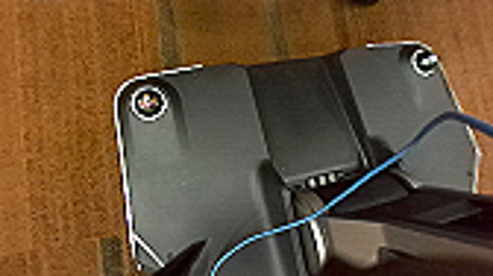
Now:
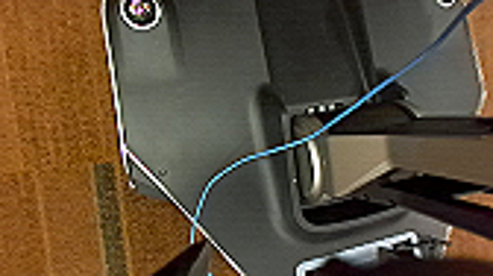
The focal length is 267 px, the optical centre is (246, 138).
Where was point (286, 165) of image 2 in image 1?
[291, 242]
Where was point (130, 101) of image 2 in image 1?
[139, 185]
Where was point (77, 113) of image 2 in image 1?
[87, 187]
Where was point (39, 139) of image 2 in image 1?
[49, 216]
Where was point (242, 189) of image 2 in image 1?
[249, 266]
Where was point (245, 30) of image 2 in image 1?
[243, 112]
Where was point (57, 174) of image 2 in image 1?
[64, 251]
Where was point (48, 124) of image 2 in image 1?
[59, 201]
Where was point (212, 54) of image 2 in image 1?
[214, 136]
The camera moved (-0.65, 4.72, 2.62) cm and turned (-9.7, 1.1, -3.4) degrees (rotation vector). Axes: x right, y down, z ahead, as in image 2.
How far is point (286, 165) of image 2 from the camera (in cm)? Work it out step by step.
In image 1: (291, 242)
Lens distortion: small
With the camera's turn undone = (291, 242) rotated by (9.7, -1.1, 3.4) degrees = (279, 195)
Disparity in y = 195 - 165 = 30 px
Pixels from centre = 195 - 138 = 57 px
Depth = (focal length * move down - pixels from centre * move ahead) / disparity = (267 * 4.72 - 57 * 2.62) / 30 = (1260.24 - 149.34) / 30 = 1110.9 / 30 = 37.0 cm
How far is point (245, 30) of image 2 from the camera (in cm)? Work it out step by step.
In image 1: (243, 112)
Lens distortion: small
With the camera's turn undone = (243, 112) rotated by (9.7, -1.1, 3.4) degrees = (241, 65)
Disparity in y = 65 - 30 = 35 px
Pixels from centre = 65 - 138 = -73 px
Depth = (focal length * move down - pixels from centre * move ahead) / disparity = (267 * 4.72 - (-73) * 2.62) / 35 = (1260.24 - (-191.26)) / 35 = 1451.5 / 35 = 41.5 cm
